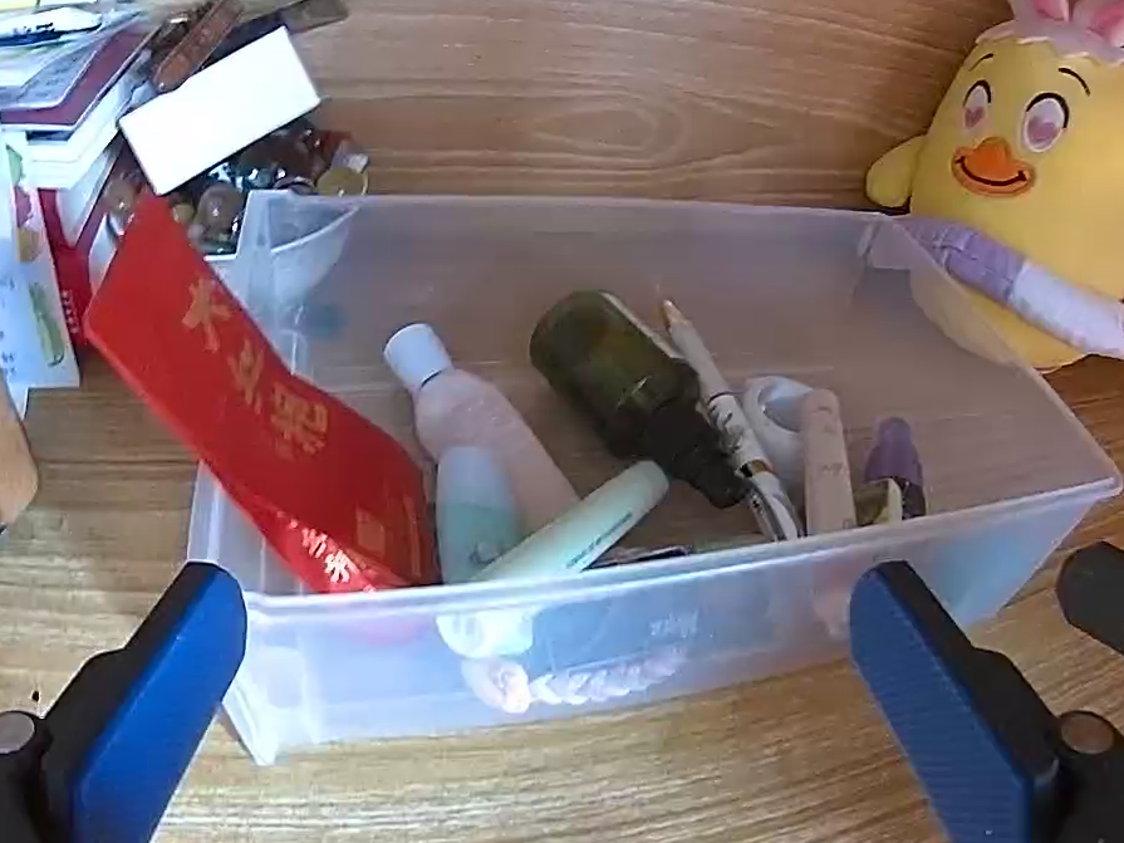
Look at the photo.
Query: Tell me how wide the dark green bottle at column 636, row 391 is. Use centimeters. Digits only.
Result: 3.7
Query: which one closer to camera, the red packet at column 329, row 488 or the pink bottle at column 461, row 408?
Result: red packet
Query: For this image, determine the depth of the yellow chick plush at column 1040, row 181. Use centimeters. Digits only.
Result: 28.9
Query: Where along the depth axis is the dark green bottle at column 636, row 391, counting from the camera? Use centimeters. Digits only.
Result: 24.3
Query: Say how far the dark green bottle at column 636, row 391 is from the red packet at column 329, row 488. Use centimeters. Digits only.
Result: 10.5
